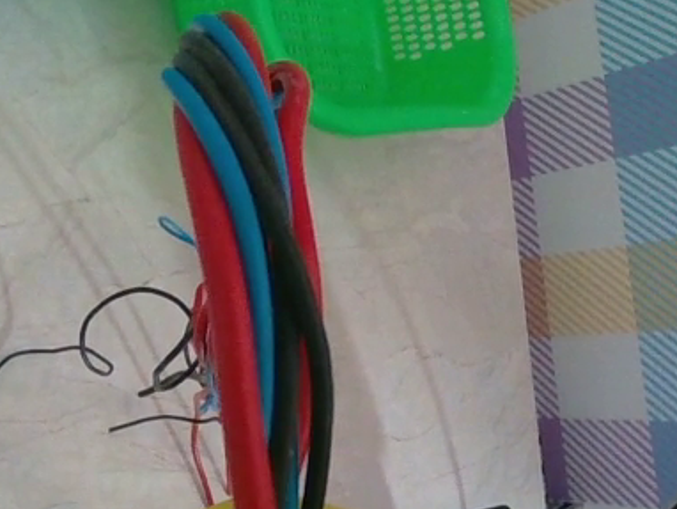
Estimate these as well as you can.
Q: Guess how far the spot at <490, 403> is from the lens.
(A) 28.7 centimeters (B) 63.0 centimeters
A: B
Q: How much is the distance from the spot at <385, 392> to the spot at <326, 274>?
(A) 39.1 centimeters (B) 5.3 centimeters (C) 10.4 centimeters (D) 20.1 centimeters
A: C
Q: the depth at the spot at <390, 282>?
(A) 53.7 centimeters (B) 91.3 centimeters (C) 31.5 centimeters (D) 155.4 centimeters
A: A
Q: Estimate how far from the lens the spot at <635, 401> is.
(A) 33.6 centimeters (B) 15.6 centimeters (C) 72.1 centimeters
A: C
Q: Which is nearer to the camera, would you say: the spot at <385, 392> or the spot at <569, 492>?
(A) the spot at <569, 492> (B) the spot at <385, 392>
A: B
Q: Which is nearer to us in this shot, the spot at <326, 274> or the spot at <658, 171>?
(A) the spot at <658, 171> (B) the spot at <326, 274>
A: B
